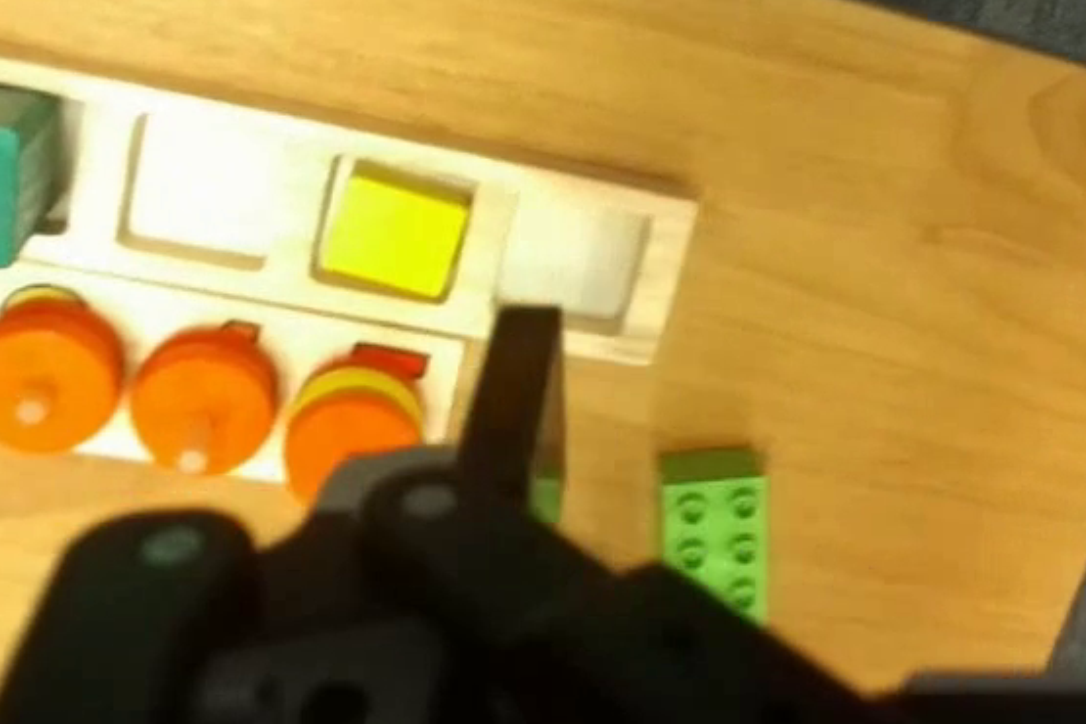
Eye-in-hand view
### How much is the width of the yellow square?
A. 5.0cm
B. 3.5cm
B. 3.5cm

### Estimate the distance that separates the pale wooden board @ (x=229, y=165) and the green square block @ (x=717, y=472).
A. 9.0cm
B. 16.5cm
B. 16.5cm

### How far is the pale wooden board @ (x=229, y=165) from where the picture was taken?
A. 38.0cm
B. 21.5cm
A. 38.0cm

